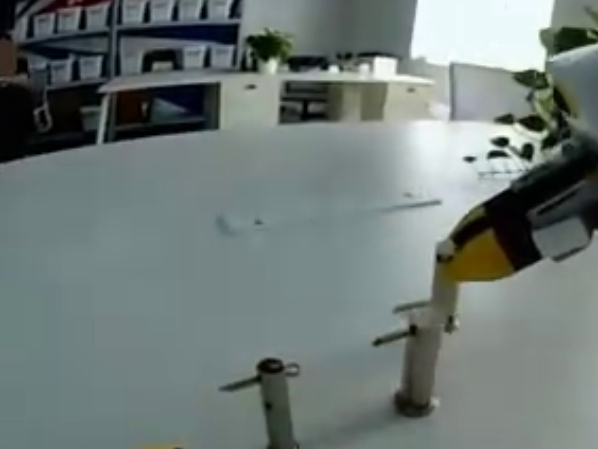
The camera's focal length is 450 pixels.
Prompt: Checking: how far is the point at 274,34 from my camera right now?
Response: 3.2 m

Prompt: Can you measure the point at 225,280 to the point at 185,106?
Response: 4.9 m

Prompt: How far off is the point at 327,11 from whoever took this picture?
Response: 5.2 m

